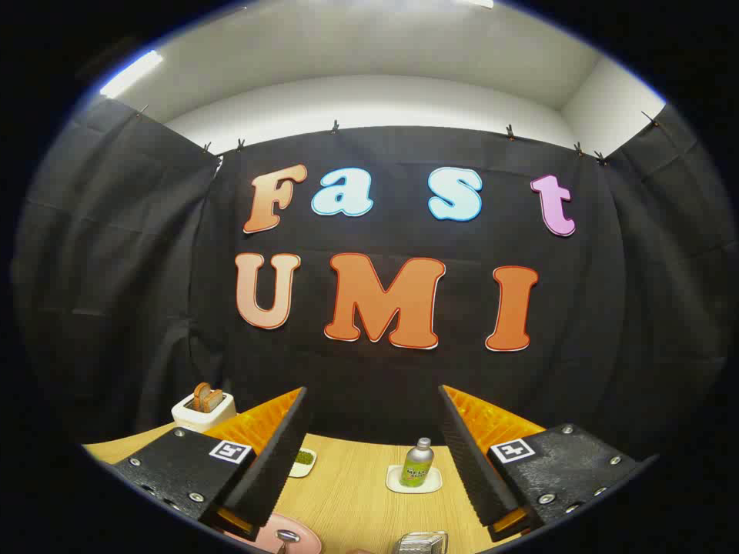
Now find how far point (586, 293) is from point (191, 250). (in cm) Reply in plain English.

Approximately 162.0cm.

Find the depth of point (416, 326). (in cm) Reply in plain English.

Point (416, 326) sits about 72.8cm away.

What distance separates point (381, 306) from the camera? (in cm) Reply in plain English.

Somewhere near 75.9cm.

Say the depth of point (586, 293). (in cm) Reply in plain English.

Point (586, 293) sits about 62.5cm away.

